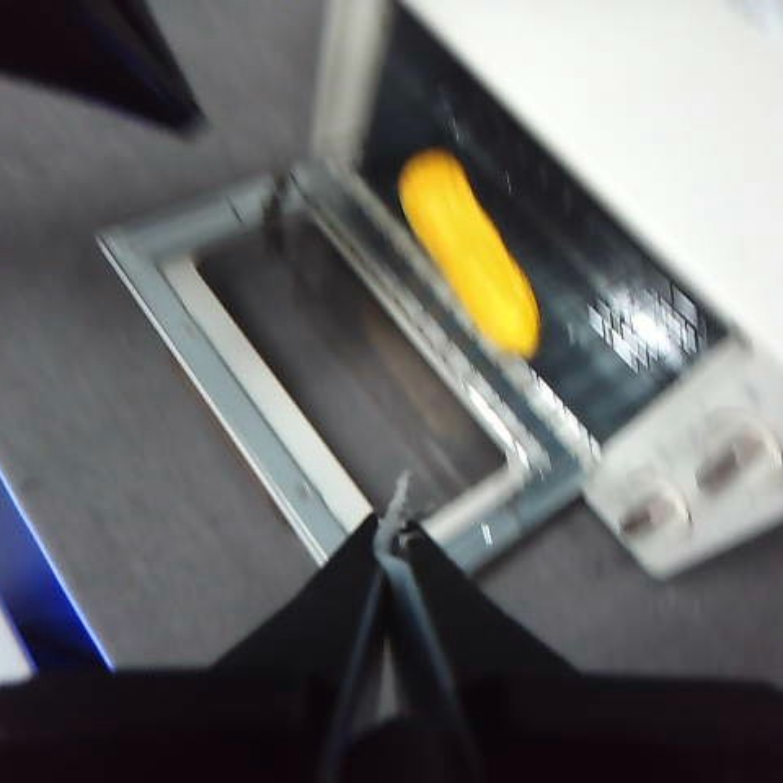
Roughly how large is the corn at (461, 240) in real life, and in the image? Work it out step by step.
Real size ≈ 13.7 cm
Edges: (412, 156), (530, 357)
Apparent size = √((530 − 412)² + (357 − 156)²) = 233 px
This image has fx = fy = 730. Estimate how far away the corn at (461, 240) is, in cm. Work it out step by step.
Depth = focal length × real size ÷ apparent size = 730 × 13.7 ÷ 233 = 42.9 cm
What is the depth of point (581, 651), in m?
0.43
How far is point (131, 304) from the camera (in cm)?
48.1
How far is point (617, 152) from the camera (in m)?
0.33
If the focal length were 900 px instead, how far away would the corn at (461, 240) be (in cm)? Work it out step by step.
Depth = focal length × real size ÷ apparent size = 900 × 13.7 ÷ 233 = 52.9 cm
